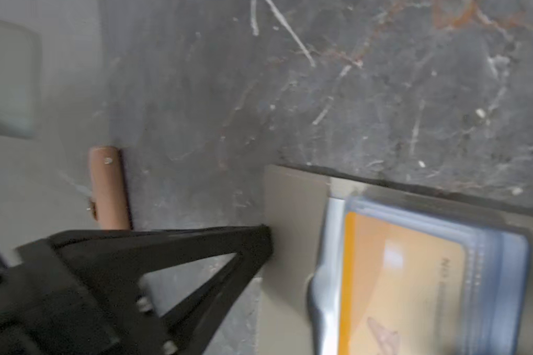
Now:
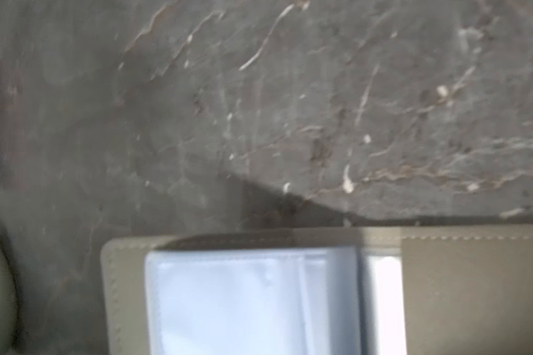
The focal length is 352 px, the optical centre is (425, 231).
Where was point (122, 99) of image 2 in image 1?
[226, 164]
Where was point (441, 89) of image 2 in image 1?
[479, 111]
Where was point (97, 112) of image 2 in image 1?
[207, 178]
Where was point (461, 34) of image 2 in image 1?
[490, 62]
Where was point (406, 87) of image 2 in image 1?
[449, 115]
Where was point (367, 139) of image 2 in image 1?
[421, 164]
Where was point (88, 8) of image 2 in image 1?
[195, 97]
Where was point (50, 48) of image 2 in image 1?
[170, 133]
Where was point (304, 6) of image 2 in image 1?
[359, 64]
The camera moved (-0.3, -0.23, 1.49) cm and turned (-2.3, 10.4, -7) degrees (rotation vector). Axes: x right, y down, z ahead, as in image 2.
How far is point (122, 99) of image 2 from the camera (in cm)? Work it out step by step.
In image 1: (226, 164)
Lens distortion: small, but non-square pixels can throw off triangulation
Depth: about 17.7 cm
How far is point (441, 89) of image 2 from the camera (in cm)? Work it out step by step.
In image 1: (479, 111)
Lens distortion: small, but non-square pixels can throw off triangulation
Depth: about 9.4 cm
